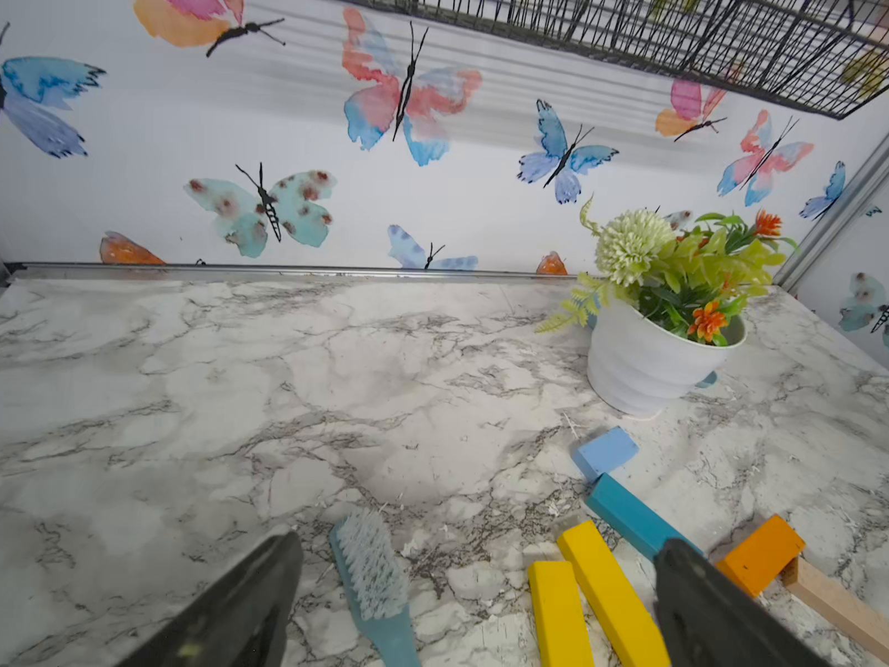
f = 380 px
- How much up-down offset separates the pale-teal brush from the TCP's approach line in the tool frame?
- Down: 0.149 m
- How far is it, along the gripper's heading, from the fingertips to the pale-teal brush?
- 0.091 m
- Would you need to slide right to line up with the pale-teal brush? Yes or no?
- No
